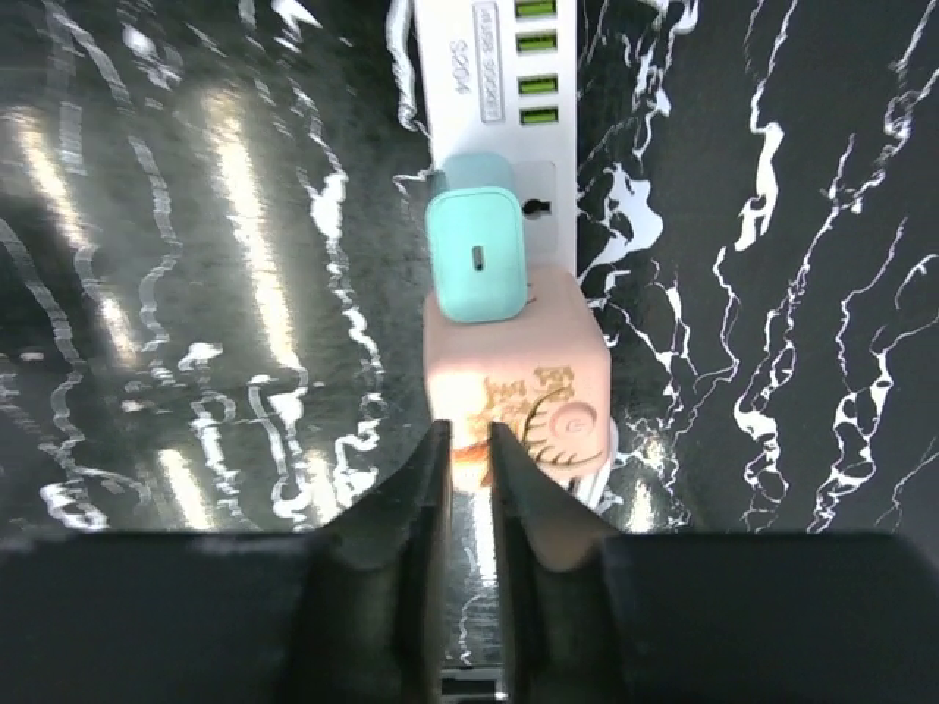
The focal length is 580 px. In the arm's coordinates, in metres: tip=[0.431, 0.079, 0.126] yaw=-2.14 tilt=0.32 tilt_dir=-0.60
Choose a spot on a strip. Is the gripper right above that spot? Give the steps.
Strip: at (499, 44)
Where the gripper would land: (468, 378)
Error right in the picture: about 0.010 m
Error up in the picture: about 0.086 m
Picture right, in the arm's axes = (cos(yaw), sin(yaw)) = (cos(-2.14), sin(-2.14)) = (-0.539, -0.842)
Picture up, in the arm's axes = (-sin(yaw), cos(yaw)) = (0.842, -0.539)
Move = error right * picture right + error up * picture up = 0.010 * (-0.539, -0.842) + 0.086 * (0.842, -0.539) = (0.067, -0.055) m
New position = tip + move = (0.431, 0.079) + (0.067, -0.055) = (0.498, 0.024) m
Distance to move = sqrt(0.067^2 + (-0.055)^2) = 0.087 m
Lined up (within 0.02 m)? 0.087 >= 0.02, so no
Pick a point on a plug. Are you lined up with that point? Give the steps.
Plug: at (514, 368)
Where the gripper would land: (468, 378)
Error right in the picture: about 0.014 m
Error up in the picture: about 0.003 m
Picture right, in the arm's axes = (cos(yaw), sin(yaw)) = (cos(-2.14), sin(-2.14)) = (-0.539, -0.842)
Picture up, in the arm's axes = (-sin(yaw), cos(yaw)) = (0.842, -0.539)
Move = error right * picture right + error up * picture up = 0.014 * (-0.539, -0.842) + 0.003 * (0.842, -0.539) = (-0.005, -0.013) m
New position = tip + move = (0.431, 0.079) + (-0.005, -0.013) = (0.426, 0.066) m
Distance to move = sqrt((-0.005)^2 + (-0.013)^2) = 0.014 m
Lined up (within 0.02 m)? 0.014 < 0.02, so yes
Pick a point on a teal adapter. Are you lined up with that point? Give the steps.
Teal adapter: at (477, 257)
Where the gripper would land: (468, 378)
Error right in the picture: about 0.003 m
Error up in the picture: about 0.030 m
Picture right, in the arm's axes = (cos(yaw), sin(yaw)) = (cos(-2.14), sin(-2.14)) = (-0.539, -0.842)
Picture up, in the arm's axes = (-sin(yaw), cos(yaw)) = (0.842, -0.539)
Move = error right * picture right + error up * picture up = 0.003 * (-0.539, -0.842) + 0.030 * (0.842, -0.539) = (0.024, -0.019) m
New position = tip + move = (0.431, 0.079) + (0.024, -0.019) = (0.455, 0.060) m
Distance to move = sqrt(0.024^2 + (-0.019)^2) = 0.031 m
Lined up (within 0.02 m)? 0.031 >= 0.02, so no
